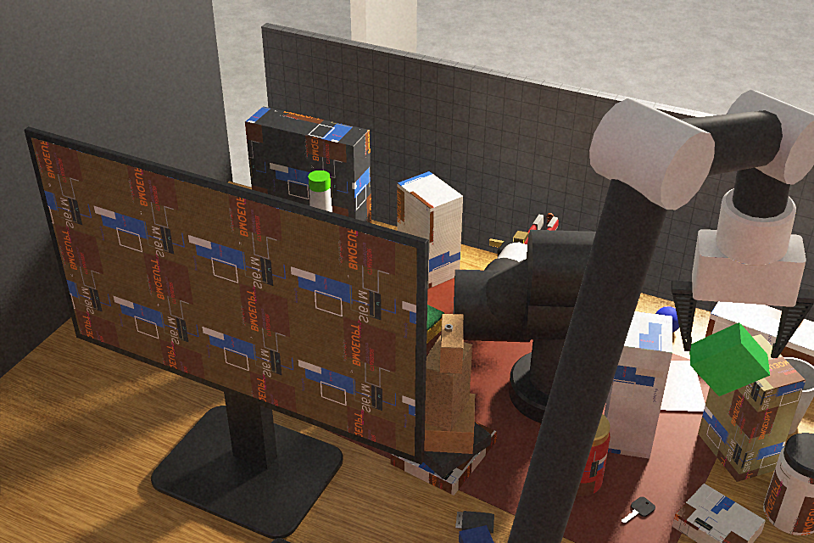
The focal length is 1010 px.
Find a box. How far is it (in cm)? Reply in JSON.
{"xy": [452, 344], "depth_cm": 123.5}
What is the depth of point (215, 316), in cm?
120.7
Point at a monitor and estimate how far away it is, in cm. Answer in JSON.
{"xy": [243, 321], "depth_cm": 118.9}
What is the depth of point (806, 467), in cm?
121.6
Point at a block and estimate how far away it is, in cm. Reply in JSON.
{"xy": [729, 360], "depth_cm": 102.0}
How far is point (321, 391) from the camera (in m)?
1.196
